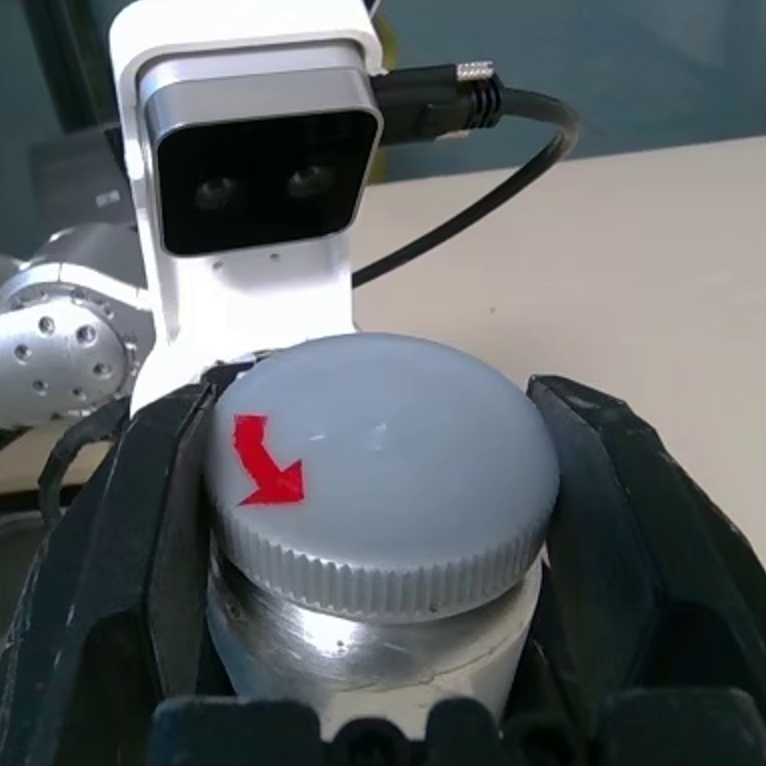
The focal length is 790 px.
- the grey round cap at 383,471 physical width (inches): 1.9
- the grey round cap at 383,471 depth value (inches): 4.2
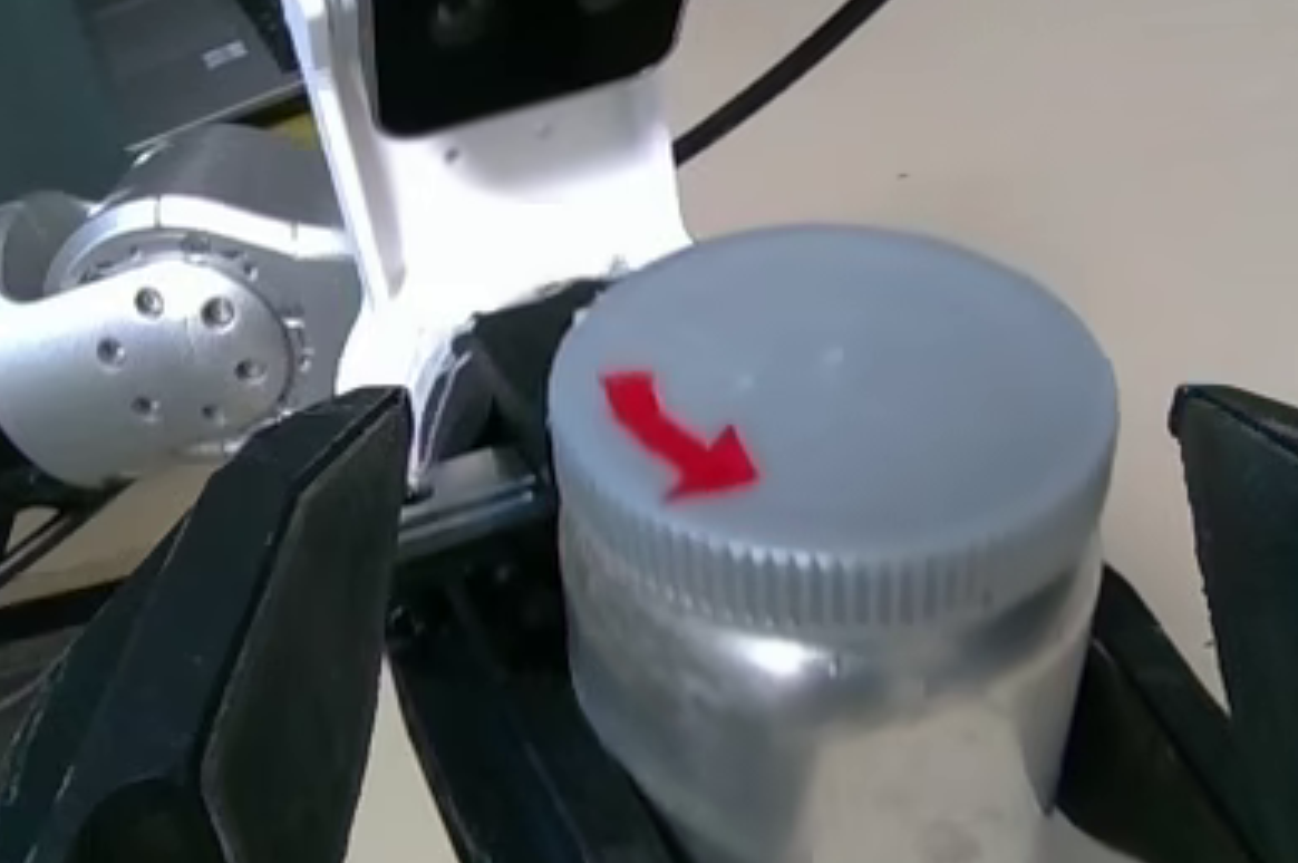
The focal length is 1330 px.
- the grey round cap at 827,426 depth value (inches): 4.3
